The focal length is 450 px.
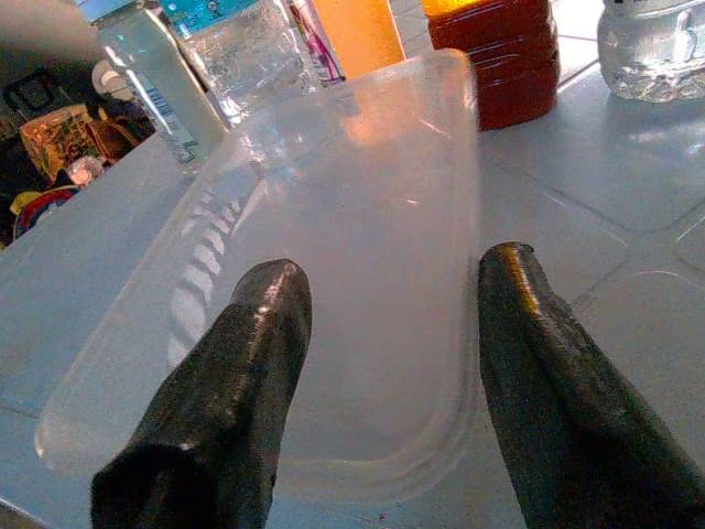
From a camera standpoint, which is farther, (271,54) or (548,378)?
(271,54)

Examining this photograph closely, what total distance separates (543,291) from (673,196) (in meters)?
0.097

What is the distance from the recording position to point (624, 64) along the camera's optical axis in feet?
0.619

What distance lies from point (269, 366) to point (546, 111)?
19.4 centimetres

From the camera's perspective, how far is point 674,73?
6.76 inches

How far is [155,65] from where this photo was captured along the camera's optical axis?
293 mm

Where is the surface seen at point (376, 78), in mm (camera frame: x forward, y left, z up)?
(238, -13, 97)

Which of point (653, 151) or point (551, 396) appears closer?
point (551, 396)

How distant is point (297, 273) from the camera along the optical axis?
9.7cm

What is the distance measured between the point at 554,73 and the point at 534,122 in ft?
0.073

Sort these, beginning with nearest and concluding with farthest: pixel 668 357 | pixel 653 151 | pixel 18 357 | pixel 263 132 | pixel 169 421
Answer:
pixel 169 421 → pixel 668 357 → pixel 653 151 → pixel 18 357 → pixel 263 132

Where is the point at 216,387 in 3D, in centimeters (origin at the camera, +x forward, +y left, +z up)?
(6.1, 1.9, -1.7)

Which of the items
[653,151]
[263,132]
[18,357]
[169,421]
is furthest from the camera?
[263,132]

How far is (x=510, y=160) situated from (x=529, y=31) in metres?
0.054

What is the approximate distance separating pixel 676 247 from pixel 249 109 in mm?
228

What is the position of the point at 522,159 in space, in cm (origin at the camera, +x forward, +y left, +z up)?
(18.9, -7.2, 4.3)

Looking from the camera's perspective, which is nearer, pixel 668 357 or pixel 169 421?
pixel 169 421

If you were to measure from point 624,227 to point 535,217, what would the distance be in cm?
2.8

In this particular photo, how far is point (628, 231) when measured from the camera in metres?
0.138

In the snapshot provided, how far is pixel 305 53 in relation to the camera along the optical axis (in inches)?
9.63

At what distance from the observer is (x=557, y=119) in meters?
0.203

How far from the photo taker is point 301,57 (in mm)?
250

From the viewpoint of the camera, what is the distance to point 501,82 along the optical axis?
7.97 inches
